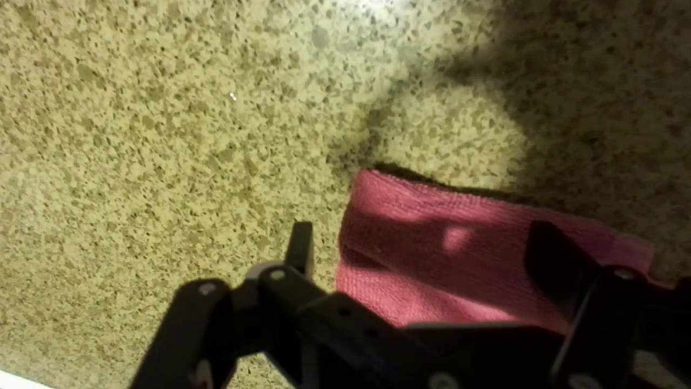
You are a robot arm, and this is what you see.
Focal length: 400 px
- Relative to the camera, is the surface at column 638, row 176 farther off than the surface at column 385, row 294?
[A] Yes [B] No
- B
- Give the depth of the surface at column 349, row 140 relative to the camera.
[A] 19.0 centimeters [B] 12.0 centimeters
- A
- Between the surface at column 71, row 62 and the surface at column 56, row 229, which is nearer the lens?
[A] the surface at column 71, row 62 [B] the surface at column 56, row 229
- A
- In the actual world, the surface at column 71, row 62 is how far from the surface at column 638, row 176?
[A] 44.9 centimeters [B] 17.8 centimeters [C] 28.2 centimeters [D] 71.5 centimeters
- C
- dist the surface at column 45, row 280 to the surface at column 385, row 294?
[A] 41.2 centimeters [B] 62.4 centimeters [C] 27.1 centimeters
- C
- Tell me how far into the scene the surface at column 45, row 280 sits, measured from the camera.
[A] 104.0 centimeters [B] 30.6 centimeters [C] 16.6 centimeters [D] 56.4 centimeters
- B
